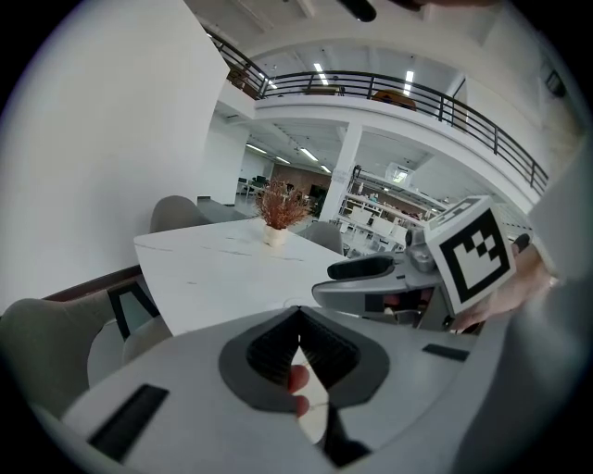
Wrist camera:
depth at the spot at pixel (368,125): 1.78 m.
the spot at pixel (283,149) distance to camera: 4.35 m.
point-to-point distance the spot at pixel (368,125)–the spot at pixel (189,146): 2.49 m.
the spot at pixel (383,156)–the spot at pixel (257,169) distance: 4.37 m.
